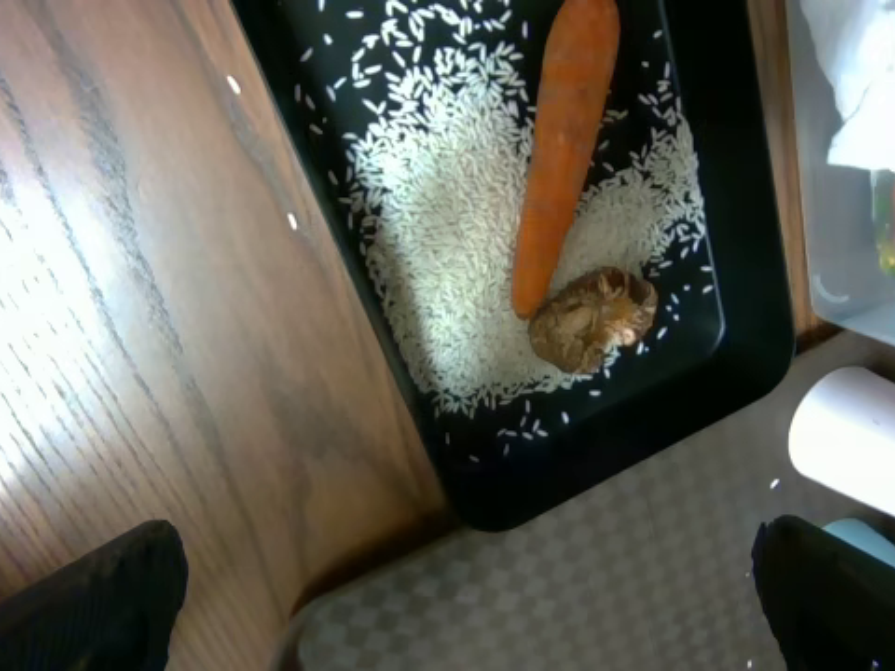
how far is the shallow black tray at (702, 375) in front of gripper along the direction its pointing Around 215mm to go.
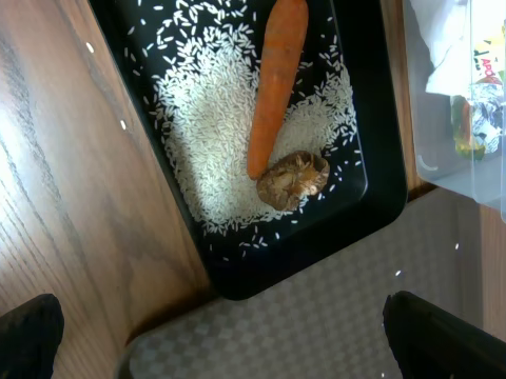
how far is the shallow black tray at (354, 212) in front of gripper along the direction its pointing Around 215mm to go.
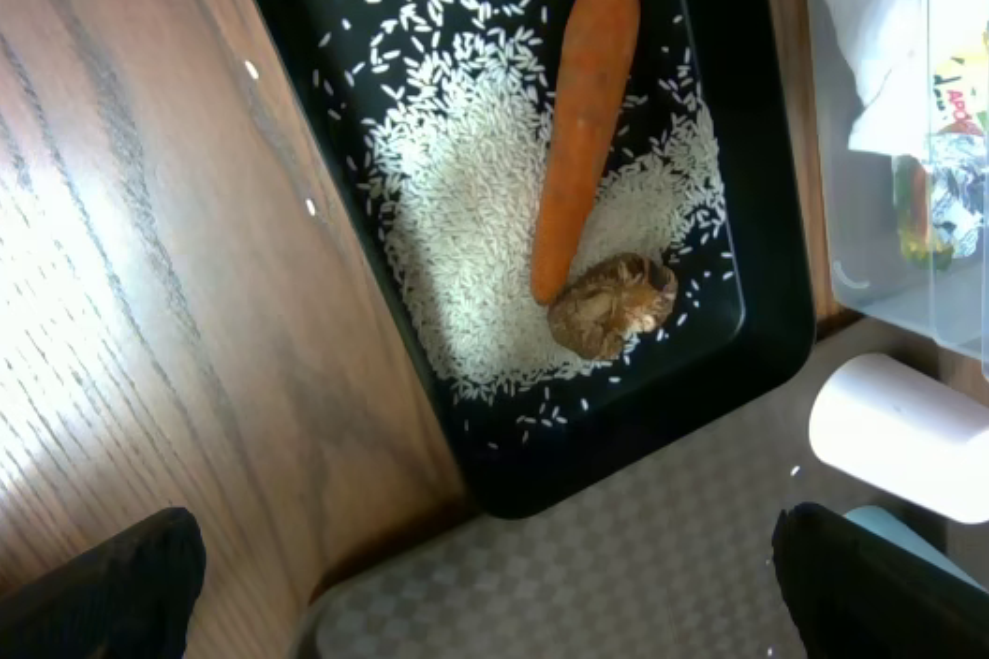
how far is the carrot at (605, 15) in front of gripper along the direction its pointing Around 192mm to go.
